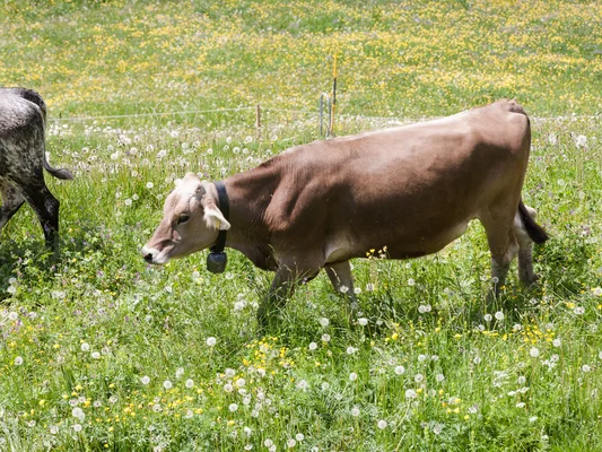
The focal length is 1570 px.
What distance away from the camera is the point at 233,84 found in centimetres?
5316

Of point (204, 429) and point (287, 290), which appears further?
point (287, 290)

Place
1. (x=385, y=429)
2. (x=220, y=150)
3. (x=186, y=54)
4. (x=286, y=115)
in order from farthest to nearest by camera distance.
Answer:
(x=186, y=54) → (x=286, y=115) → (x=220, y=150) → (x=385, y=429)

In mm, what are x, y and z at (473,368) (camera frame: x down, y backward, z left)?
(900, -9906, -1089)

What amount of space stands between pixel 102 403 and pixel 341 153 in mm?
3505

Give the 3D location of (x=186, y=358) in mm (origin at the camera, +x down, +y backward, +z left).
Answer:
(927, -10985, 797)

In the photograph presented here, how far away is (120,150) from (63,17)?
46.8m

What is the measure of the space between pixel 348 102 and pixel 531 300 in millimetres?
37810

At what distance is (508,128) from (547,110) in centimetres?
3397

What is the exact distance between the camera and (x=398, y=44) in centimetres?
6034

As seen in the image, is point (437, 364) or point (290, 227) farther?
point (290, 227)

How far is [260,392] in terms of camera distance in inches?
361

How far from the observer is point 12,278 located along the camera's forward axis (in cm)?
1388

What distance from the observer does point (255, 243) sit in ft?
42.0

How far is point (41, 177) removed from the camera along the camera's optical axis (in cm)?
1694

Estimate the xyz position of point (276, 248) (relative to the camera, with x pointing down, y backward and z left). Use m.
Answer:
(0.18, -12.51, 0.20)

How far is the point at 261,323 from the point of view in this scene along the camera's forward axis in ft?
38.2

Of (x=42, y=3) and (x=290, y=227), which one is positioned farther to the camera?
(x=42, y=3)

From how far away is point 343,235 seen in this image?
12.4m

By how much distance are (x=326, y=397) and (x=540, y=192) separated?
723cm

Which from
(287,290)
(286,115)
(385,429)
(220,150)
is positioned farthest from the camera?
(286,115)

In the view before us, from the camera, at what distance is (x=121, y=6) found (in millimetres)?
69503

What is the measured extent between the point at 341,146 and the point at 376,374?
310 centimetres
